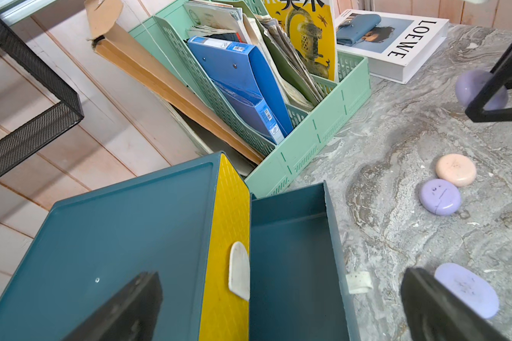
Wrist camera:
<question>how much left or right till im lined up with the perforated mint plastic file rack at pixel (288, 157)
In inches, please.</question>
<answer>right 0.5</answer>
<question>How much more forward travel do the fingers need to be level with the perforated mint plastic file rack in inches? Number only.</question>
<answer>12.1</answer>
